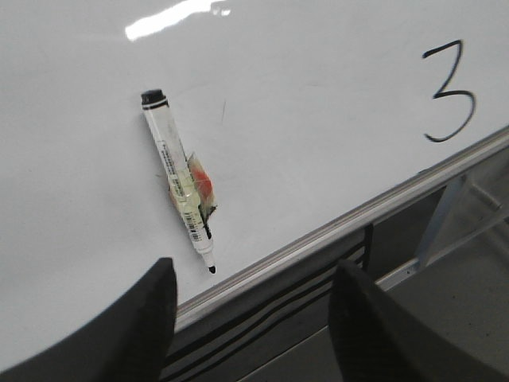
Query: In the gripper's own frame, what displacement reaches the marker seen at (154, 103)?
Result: 5.7 cm to the left; 3.0 cm up; 13.5 cm forward
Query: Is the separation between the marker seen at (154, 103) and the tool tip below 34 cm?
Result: yep
